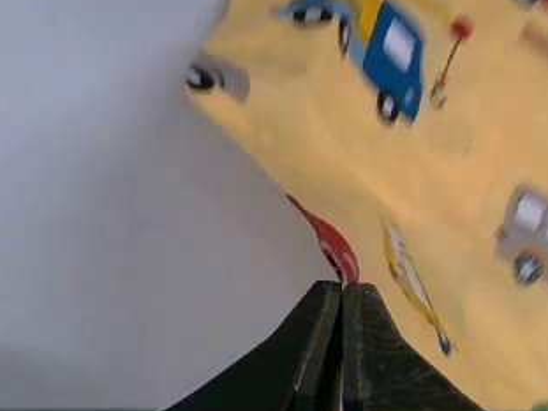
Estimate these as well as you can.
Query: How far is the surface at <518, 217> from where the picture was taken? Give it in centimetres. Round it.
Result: 40 cm or so.
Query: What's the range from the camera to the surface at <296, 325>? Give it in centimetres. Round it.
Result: It's 11 cm away.
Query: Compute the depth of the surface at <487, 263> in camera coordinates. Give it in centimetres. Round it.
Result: Looks like 40 cm.
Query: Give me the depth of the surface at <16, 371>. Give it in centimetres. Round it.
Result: About 37 cm from the camera.
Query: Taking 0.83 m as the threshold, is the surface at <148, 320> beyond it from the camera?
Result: No.
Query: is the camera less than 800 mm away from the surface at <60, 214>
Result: Yes.
